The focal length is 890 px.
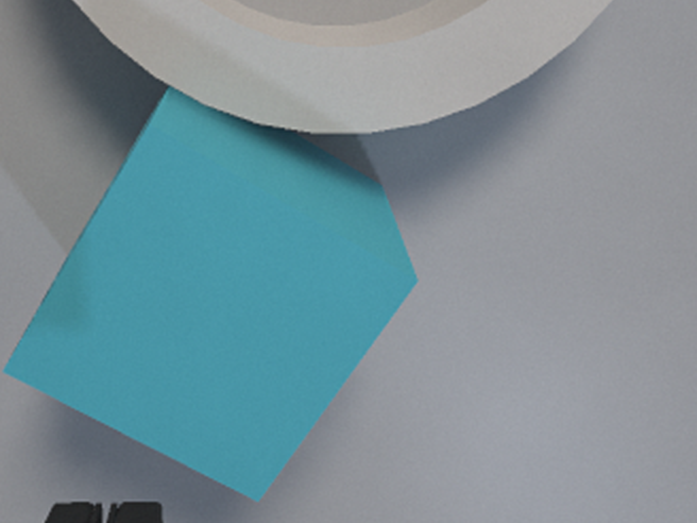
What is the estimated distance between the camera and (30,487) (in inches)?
7.67

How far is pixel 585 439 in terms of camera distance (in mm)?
201

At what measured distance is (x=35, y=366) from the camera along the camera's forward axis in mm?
133

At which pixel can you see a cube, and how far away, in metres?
[219,294], 0.131 metres

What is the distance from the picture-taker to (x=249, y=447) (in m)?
0.142

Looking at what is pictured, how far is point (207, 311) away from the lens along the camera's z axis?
132mm

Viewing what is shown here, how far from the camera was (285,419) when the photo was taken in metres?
0.140

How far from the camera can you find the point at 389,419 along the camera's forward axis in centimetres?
19.5
